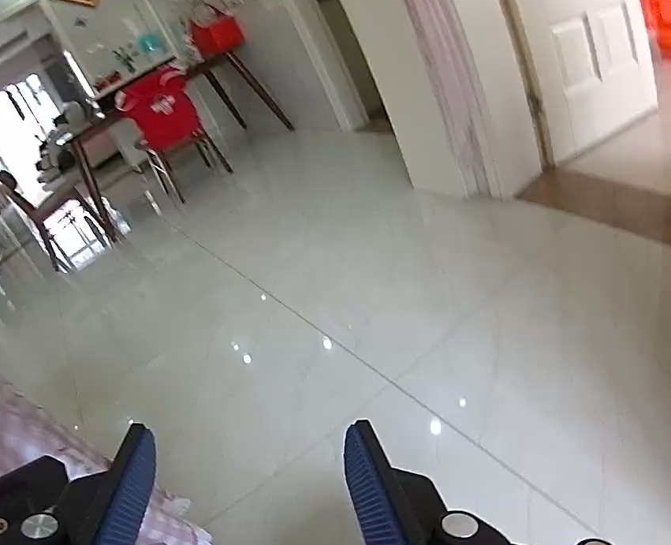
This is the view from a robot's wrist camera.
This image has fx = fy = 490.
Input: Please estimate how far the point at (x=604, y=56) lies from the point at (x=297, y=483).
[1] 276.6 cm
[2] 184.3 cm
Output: 2
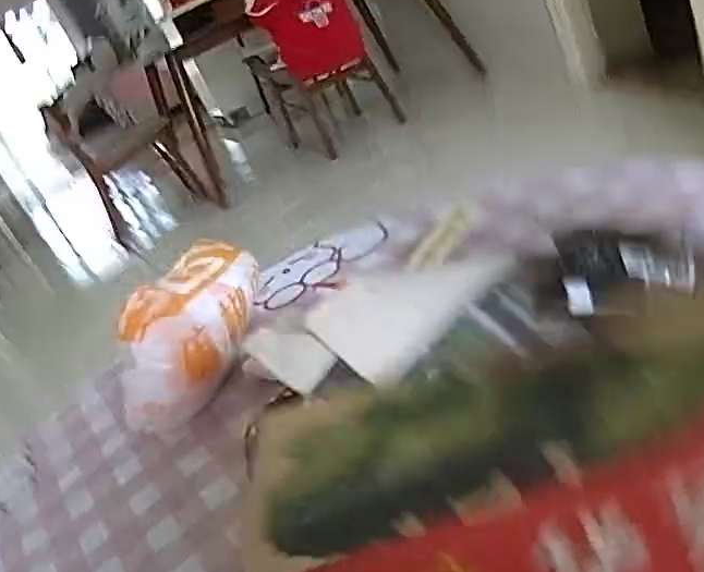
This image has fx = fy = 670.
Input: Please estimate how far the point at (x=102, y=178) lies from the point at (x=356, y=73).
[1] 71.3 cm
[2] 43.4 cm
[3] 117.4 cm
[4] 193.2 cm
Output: 3
